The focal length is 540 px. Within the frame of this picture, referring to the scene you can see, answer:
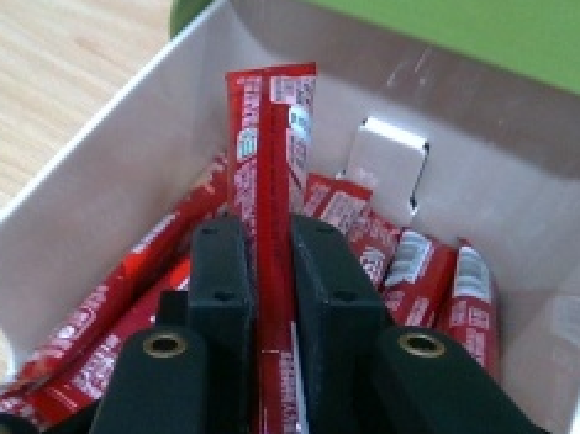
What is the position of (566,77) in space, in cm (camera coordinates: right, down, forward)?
(6.5, -3.3, 14.1)

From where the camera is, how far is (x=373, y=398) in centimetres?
7.6

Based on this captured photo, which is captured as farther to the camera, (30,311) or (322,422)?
(30,311)

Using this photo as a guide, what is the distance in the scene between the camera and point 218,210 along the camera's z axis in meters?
0.196

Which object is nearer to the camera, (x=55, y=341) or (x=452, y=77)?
(x=55, y=341)

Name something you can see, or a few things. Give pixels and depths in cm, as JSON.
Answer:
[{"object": "white drawer", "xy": [95, 176], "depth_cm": 15.1}]

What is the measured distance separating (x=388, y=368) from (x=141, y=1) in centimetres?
35.7

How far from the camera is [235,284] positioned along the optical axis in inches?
3.29

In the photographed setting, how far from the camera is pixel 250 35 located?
0.189 m

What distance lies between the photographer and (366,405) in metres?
0.078

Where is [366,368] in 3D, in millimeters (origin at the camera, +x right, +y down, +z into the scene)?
(11, 22, 78)

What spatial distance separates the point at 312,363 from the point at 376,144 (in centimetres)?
13.1

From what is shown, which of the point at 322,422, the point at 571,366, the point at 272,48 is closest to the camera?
the point at 322,422

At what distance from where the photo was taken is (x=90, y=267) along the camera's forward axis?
0.539 feet

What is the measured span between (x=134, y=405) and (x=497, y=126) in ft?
0.489

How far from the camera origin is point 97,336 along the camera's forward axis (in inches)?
5.74

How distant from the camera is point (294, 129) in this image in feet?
0.436

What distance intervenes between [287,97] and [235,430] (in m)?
0.087
